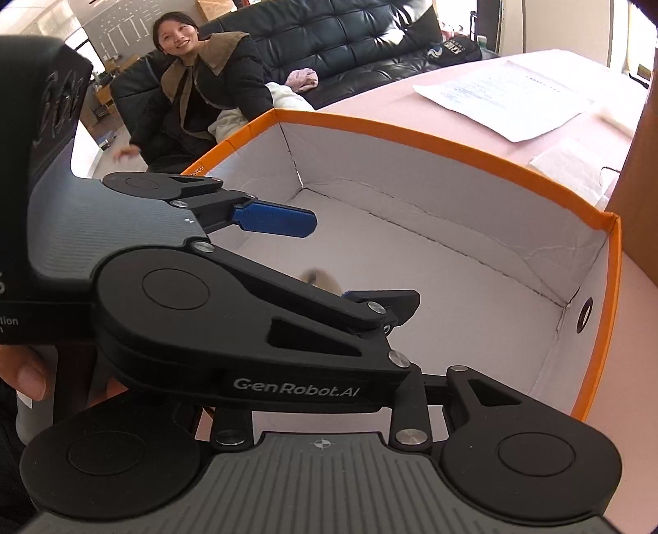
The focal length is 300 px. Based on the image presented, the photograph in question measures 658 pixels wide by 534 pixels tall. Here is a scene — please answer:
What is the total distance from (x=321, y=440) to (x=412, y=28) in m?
2.036

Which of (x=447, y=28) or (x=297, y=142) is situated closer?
(x=297, y=142)

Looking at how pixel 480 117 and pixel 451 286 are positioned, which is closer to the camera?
pixel 451 286

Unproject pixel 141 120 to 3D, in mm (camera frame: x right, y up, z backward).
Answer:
(-839, 731, -1144)

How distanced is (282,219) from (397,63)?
163.3 cm

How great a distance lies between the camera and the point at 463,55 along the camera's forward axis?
112.3 cm

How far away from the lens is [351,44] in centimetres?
132.2

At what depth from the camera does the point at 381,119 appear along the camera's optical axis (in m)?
0.396

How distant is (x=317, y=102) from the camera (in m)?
1.213

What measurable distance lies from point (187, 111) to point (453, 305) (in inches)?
48.15

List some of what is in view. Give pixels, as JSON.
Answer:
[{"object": "person", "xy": [198, 90]}]

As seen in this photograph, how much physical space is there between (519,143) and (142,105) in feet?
5.167

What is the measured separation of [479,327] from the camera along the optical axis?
0.204 meters

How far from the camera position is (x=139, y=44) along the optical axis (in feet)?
13.146

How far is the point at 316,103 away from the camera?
1208 mm

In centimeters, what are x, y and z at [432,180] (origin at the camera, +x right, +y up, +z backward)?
(8.6, 7.2, -21.6)

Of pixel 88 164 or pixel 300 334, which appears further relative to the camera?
pixel 88 164

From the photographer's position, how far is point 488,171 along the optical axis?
0.174 meters
